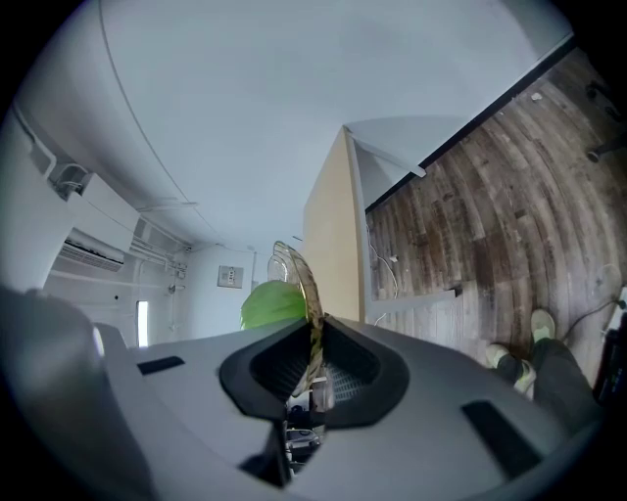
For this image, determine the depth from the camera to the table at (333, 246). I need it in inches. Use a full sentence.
The estimated depth of the table at (333, 246) from the camera is 28.7 inches.
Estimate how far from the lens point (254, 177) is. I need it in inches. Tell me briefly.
The camera is separated from point (254, 177) by 46.9 inches.
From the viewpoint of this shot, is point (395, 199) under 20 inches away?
no
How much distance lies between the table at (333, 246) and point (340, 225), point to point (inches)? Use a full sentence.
The segment joining the table at (333, 246) and point (340, 225) has a length of 4.4 inches.
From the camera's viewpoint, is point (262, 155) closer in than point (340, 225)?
no
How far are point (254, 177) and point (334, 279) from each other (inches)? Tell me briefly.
The distance separating point (254, 177) and point (334, 279) is roughly 44.7 inches.
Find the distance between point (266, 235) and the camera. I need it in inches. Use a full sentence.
The estimated depth of point (266, 235) from the camera is 99.1 inches.
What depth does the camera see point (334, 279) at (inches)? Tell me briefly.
The photo places point (334, 279) at a depth of 26.7 inches.
